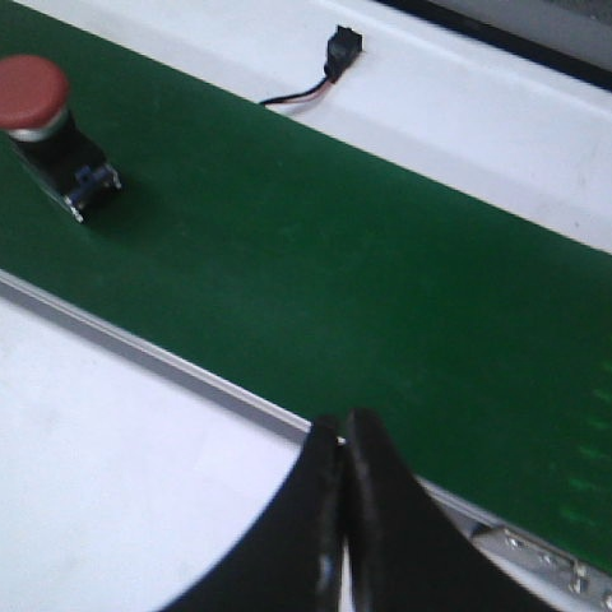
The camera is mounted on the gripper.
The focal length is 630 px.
Is the red button located on the left relative to the gripper in this image? Reply YES or NO.
YES
Which way, up or down in its own camera frame, should the end effector shift to point directly at the red button?
up
